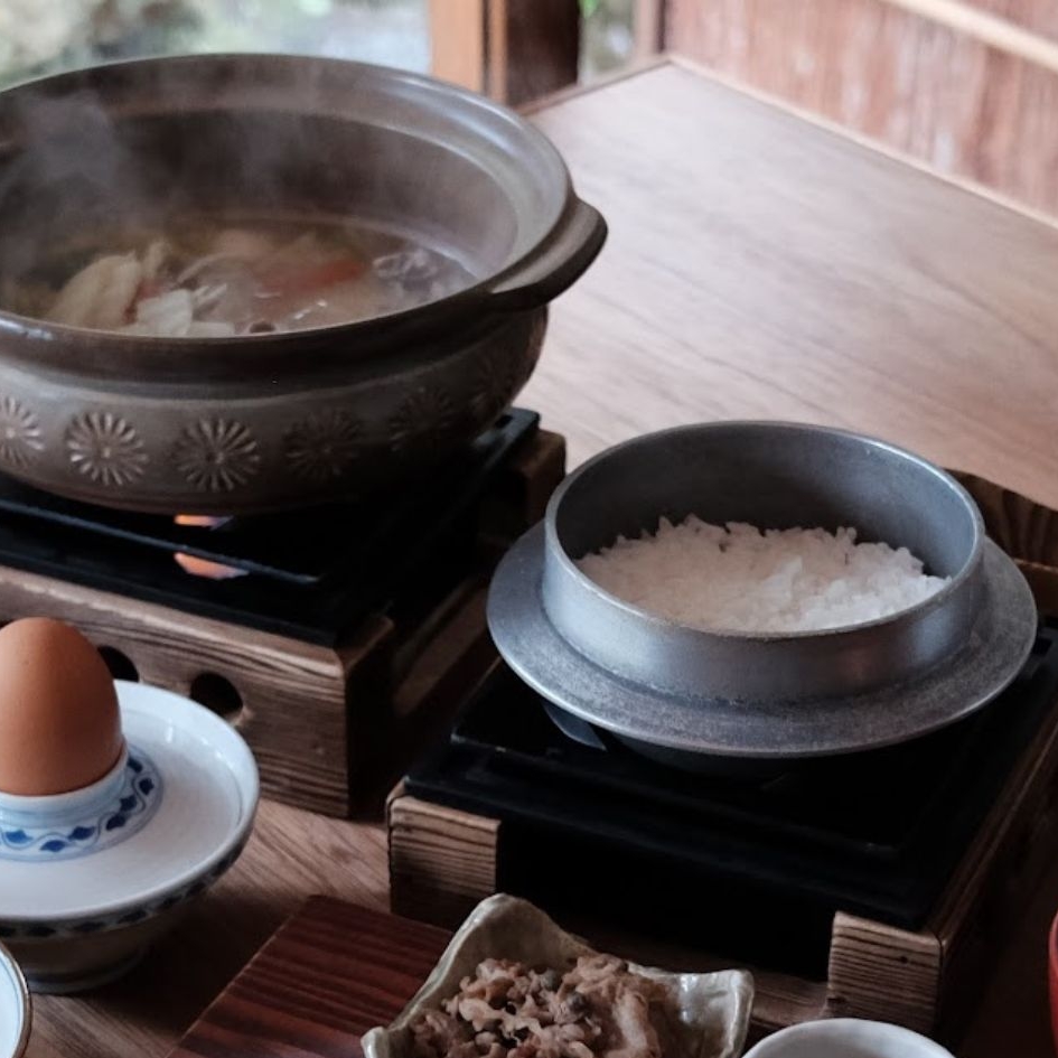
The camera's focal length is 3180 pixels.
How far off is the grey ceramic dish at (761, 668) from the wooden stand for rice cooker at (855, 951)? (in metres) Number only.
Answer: 0.092
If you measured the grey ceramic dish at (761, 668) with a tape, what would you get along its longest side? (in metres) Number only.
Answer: 0.174
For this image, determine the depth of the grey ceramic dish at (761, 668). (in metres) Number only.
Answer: 0.991
